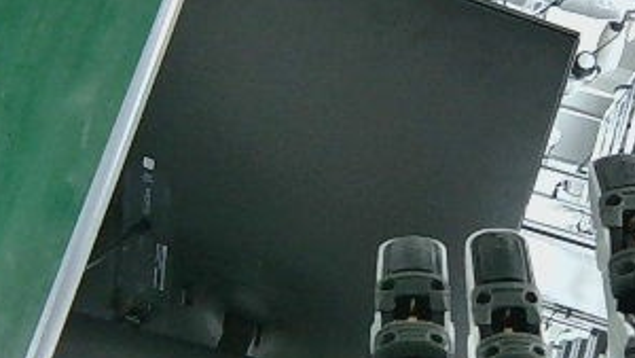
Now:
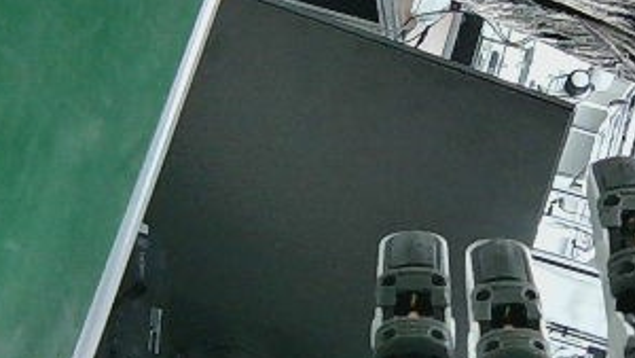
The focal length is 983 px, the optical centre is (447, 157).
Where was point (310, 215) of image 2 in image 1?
[313, 147]
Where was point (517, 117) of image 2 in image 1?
[523, 47]
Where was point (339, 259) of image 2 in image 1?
[342, 192]
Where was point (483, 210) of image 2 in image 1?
[486, 141]
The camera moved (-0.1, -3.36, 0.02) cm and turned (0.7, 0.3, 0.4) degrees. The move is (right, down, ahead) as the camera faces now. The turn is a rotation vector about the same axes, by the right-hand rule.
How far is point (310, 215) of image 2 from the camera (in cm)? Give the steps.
Match in image 1: (313, 147)
Lens distortion: small
With the camera's turn undone = (313, 147) rotated by (-0.7, -0.3, -0.4) degrees = (308, 160)
Disparity in y = 160 − 215 = -55 px
Pixels from centre = 160 − 157 = 3 px
Depth = (focal length × move down − pixels from centre × move ahead) ÷ disparity = (983 × (-3.36) − 3 × 0.02) ÷ (-55) = (-3302.88 − 0.06) ÷ (-55) = -3302.94 ÷ (-55) = 60.1 cm
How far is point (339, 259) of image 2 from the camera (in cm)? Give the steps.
Match in image 1: (342, 192)
Lens distortion: small
With the camera's turn undone = (342, 192) rotated by (-0.7, -0.3, -0.4) degrees = (337, 205)
Disparity in y = 205 − 259 = -54 px
Pixels from centre = 205 − 157 = 48 px
Depth = (focal length × move down − pixels from centre × move ahead) ÷ disparity = (983 × (-3.36) − 48 × 0.02) ÷ (-54) = (-3302.88 − 0.96) ÷ (-54) = -3303.84 ÷ (-54) = 61.2 cm
